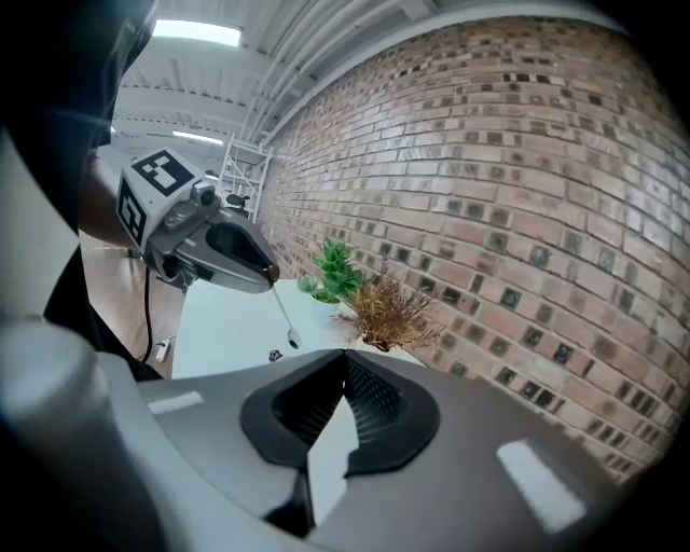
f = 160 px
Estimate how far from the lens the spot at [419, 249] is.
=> 48.0 centimeters
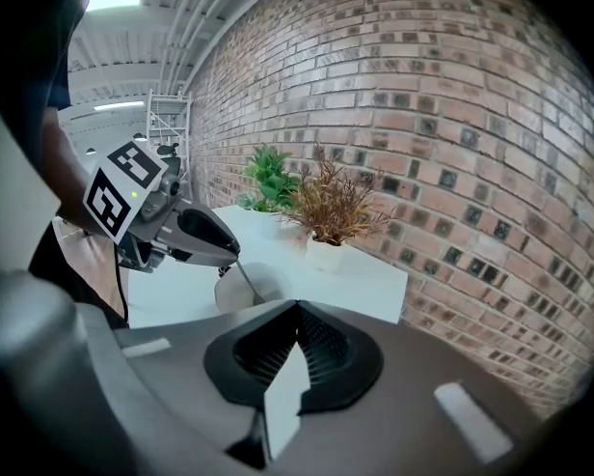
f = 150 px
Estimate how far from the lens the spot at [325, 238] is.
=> 31.9 centimeters
